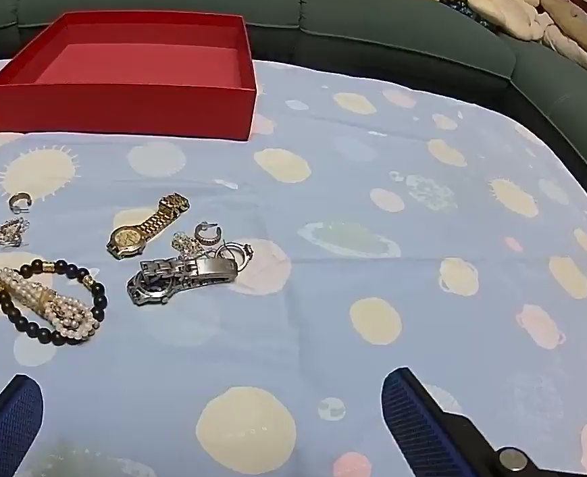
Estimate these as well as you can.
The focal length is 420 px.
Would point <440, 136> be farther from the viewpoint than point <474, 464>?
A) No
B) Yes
B)

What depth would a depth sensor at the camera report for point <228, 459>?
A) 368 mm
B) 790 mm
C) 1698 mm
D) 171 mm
D)

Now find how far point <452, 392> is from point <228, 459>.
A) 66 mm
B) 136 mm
B)

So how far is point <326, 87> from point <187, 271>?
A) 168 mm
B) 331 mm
B)

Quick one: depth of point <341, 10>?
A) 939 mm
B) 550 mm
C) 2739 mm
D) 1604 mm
A)

